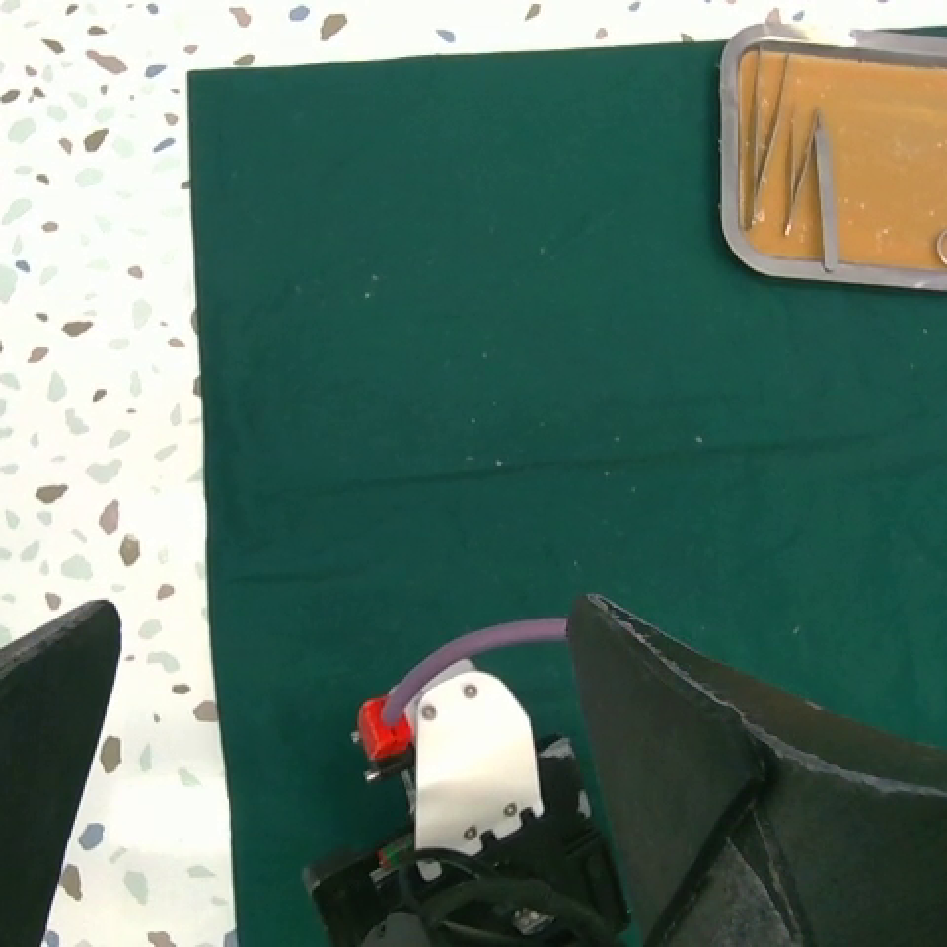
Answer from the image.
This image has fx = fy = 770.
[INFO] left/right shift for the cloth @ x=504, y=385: right 8.4 cm
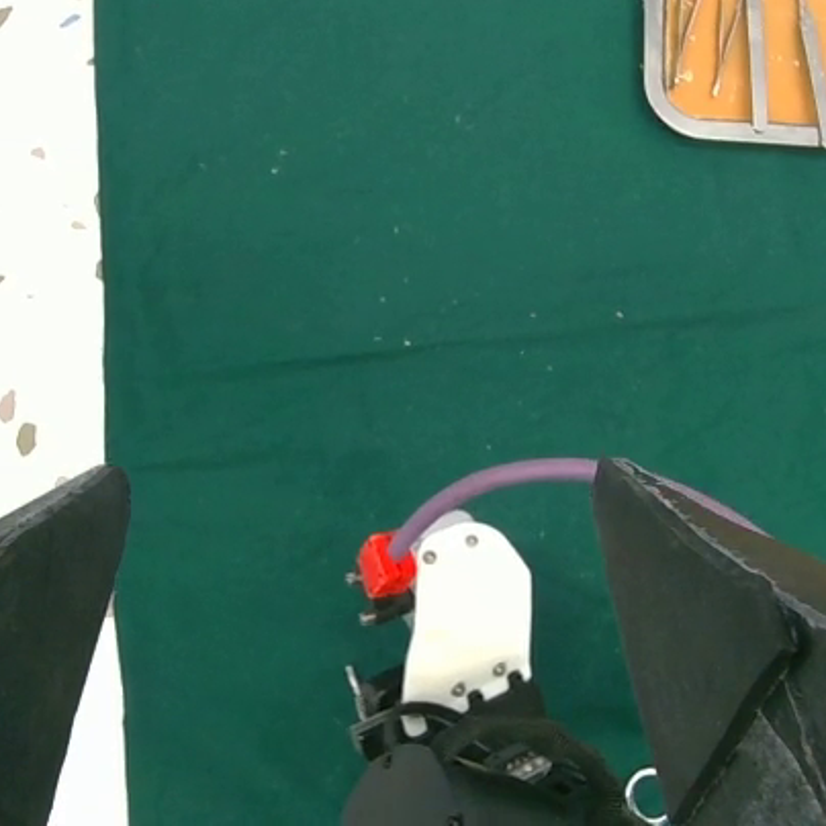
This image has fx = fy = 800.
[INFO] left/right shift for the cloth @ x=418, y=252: right 1.8 cm
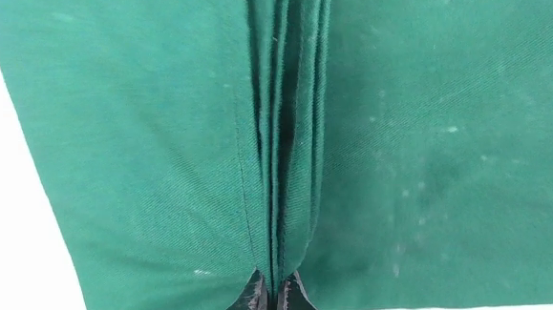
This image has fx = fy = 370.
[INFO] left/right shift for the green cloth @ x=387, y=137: right 4.3 cm
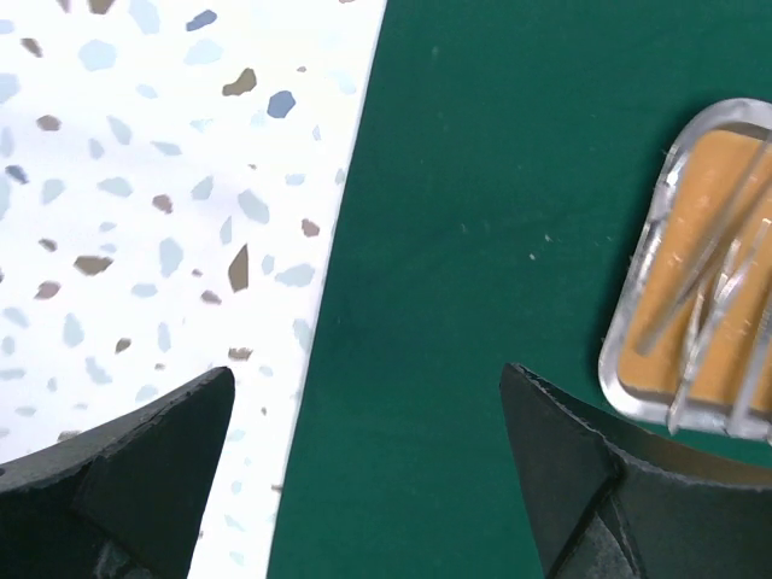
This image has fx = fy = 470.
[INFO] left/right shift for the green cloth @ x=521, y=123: right 7.8 cm
